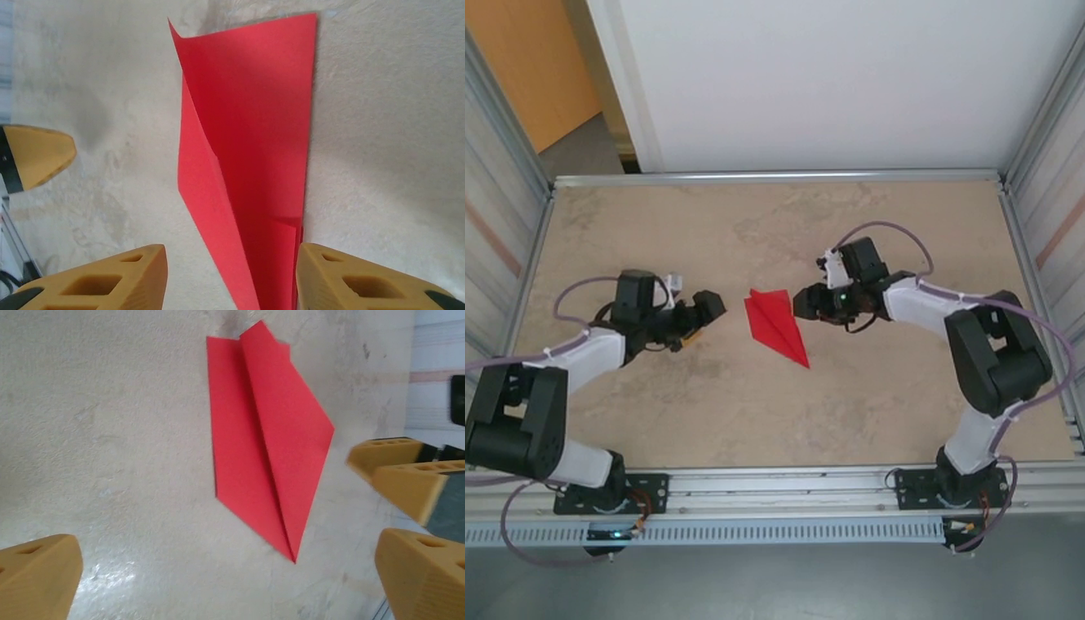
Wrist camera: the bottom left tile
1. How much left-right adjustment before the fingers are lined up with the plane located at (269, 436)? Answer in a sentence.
The side offset from the fingertips to the plane located at (269, 436) works out to 3.1 centimetres right.
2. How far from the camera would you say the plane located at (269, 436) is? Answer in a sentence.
By my estimate, the plane located at (269, 436) is 21.2 centimetres from the camera.
